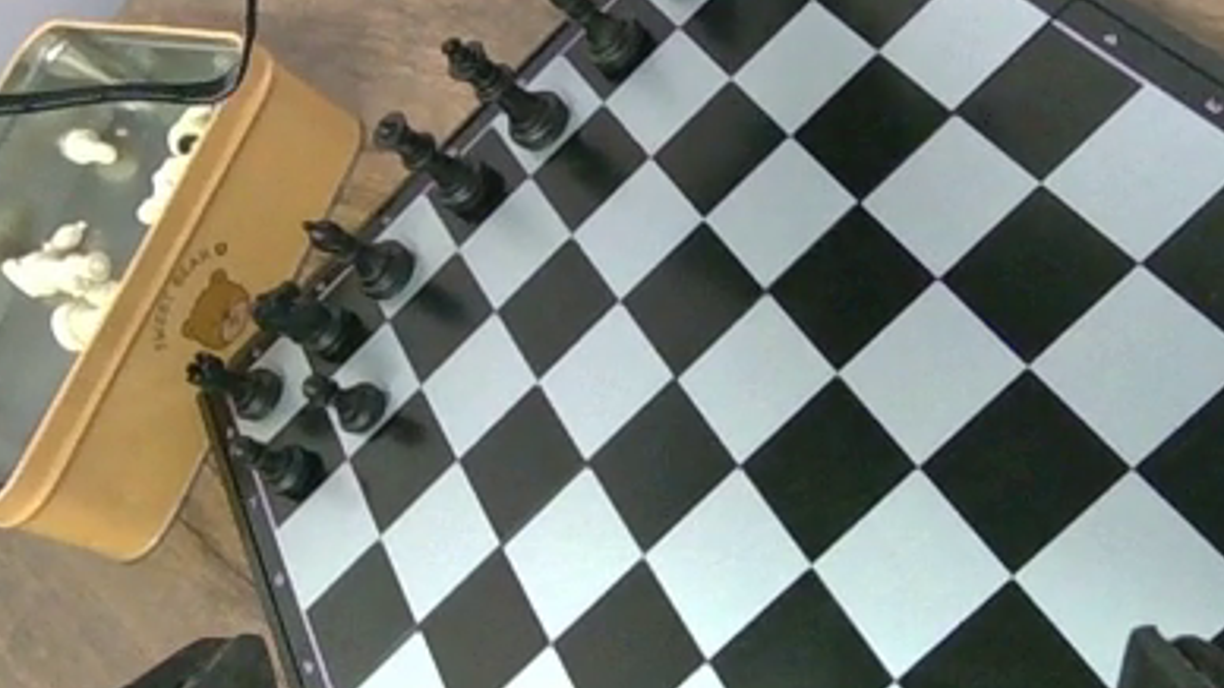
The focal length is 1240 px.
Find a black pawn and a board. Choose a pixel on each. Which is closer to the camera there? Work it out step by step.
Black pawn: at (537, 118), depth ≈ 37.3 cm
Board: at (922, 339), depth ≈ 27.7 cm
Comparison: 27.7 < 37.3
Closer to the camera: board
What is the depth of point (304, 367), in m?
0.394
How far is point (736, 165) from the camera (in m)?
0.331
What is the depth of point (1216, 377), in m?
0.239
